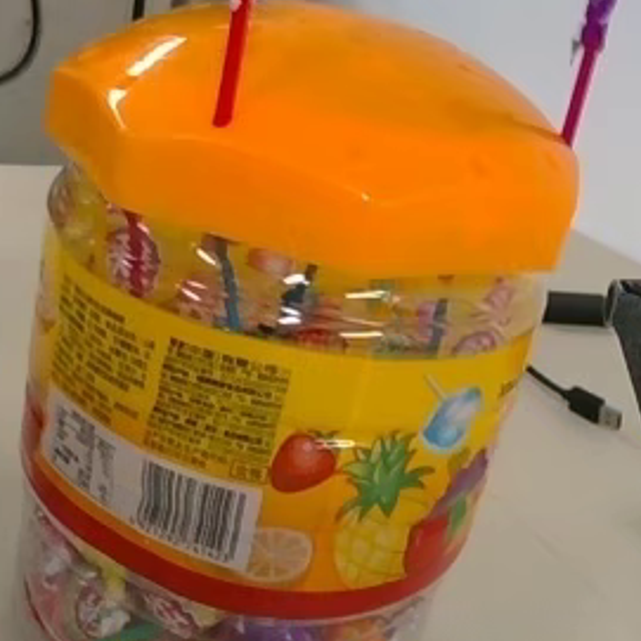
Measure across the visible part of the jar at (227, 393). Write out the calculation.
True size ~ 12.3 cm
Edge pixels: (29, 378), (505, 416)
Apparent size = sqrt((505 - 29)**2 + (416 - 378)**2) = 478 px
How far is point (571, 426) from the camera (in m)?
0.50
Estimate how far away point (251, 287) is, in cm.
20.7
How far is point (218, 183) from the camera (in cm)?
20.1
